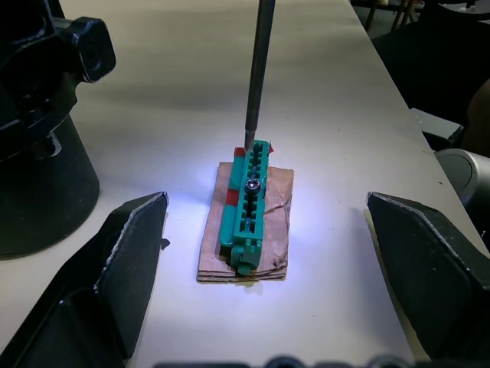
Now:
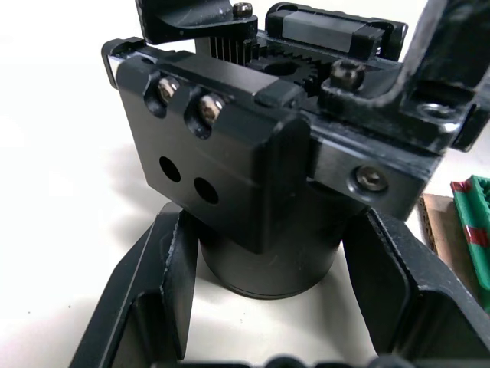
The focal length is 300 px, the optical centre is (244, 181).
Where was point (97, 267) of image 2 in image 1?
out of view
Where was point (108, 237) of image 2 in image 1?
out of view
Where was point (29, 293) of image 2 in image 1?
out of view
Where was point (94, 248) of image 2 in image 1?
out of view
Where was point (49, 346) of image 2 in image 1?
out of view
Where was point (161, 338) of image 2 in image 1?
on the gripper
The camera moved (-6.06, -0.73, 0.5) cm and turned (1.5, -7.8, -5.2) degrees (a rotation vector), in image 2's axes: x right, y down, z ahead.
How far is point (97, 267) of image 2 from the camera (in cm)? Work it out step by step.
In image 1: out of view, so can't triangulate
Depth ≈ 9.4 cm
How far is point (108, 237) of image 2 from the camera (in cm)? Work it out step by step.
In image 1: out of view, so can't triangulate
Depth ≈ 10.2 cm
